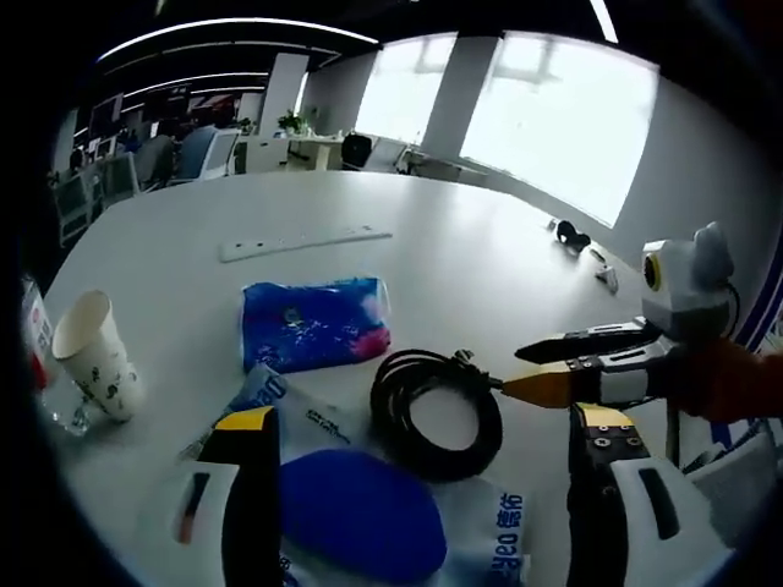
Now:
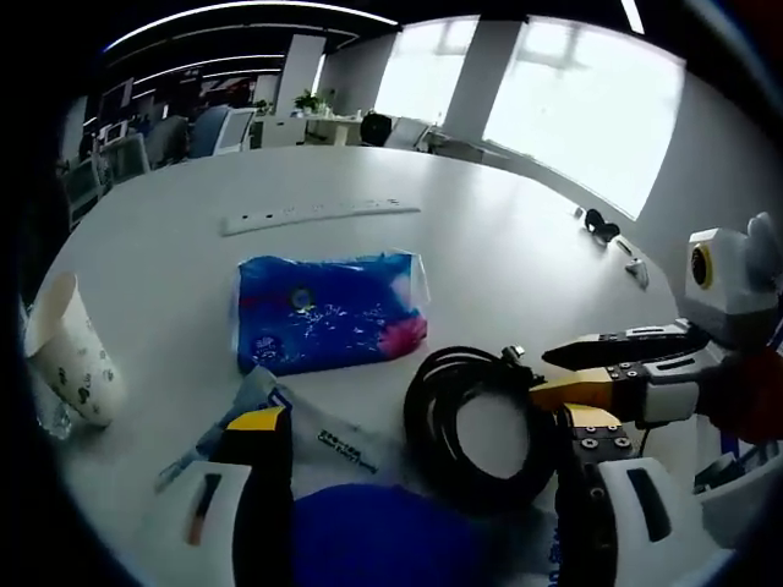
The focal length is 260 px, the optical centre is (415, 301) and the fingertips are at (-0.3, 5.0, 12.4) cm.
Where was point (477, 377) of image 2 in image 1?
[432, 373]
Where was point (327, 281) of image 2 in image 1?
[311, 302]
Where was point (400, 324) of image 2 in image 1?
[369, 334]
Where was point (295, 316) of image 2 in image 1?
[287, 328]
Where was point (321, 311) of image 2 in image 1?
[307, 324]
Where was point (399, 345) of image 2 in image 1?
[368, 350]
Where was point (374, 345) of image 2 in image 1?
[349, 350]
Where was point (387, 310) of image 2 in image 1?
[358, 323]
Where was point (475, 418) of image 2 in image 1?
[431, 405]
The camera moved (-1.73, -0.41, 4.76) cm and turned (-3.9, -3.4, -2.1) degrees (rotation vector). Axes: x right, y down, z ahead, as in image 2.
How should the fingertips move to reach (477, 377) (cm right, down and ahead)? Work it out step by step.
Same point in image 1: (432, 373)
Lens distortion: too large to triangulate
Estimated depth ≈ 15.8 cm
Right of the camera ≈ 4.0 cm
Down from the camera ≈ 4.9 cm
From the fingertips = (right, down, depth) − fingertips = (4.0, 4.9, 15.8) − (-0.3, 5.0, 12.4) = (4.3, -0.1, 3.4) cm
Between the fingers? no
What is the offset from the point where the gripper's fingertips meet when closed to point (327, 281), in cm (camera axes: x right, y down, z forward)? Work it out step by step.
Same point in image 1: (311, 302)
Lens distortion: small
Without the rotation = (311, 302) rotated by (3.9, 3.4, 2.1) degrees = (329, 281)
Parallax in x = 329 − 327 = 2 px, too small to triangulate
Estimated depth ≈ 17.6 cm
Right of the camera ≈ -6.3 cm
Down from the camera ≈ -1.4 cm
From the fingertips = (right, down, depth) − fingertips = (-6.3, -1.4, 17.6) − (-0.3, 5.0, 12.4) = (-6.0, -6.4, 5.2) cm
Between the fingers? no
